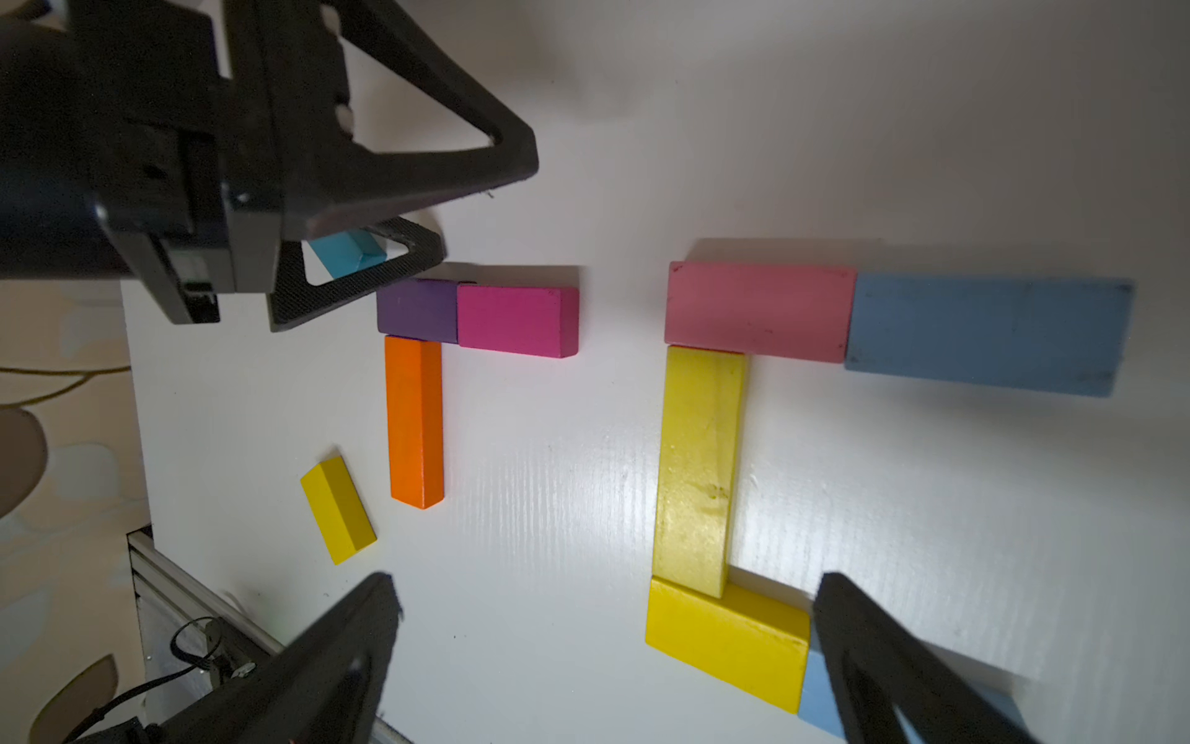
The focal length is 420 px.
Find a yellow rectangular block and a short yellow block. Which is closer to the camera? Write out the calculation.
Yellow rectangular block: at (704, 376), depth ~ 15.2 cm
Short yellow block: at (332, 497), depth ~ 26.2 cm
Depths: 15.2 < 26.2
Closer: yellow rectangular block
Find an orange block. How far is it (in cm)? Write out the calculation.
Position in the image: (411, 358)
Edges: (412, 340), (416, 506)
Apparent size = sqrt((416 - 412)**2 + (506 - 340)**2) = 166 px
True size ~ 8.5 cm
Distance from the camera = focal length * true size / apparent size = 420 * 8.5 / 166 = 21.5 cm
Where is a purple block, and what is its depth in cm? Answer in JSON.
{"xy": [415, 303], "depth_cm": 20.8}
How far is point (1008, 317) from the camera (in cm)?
11.3
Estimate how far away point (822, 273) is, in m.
0.130
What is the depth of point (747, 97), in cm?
14.6
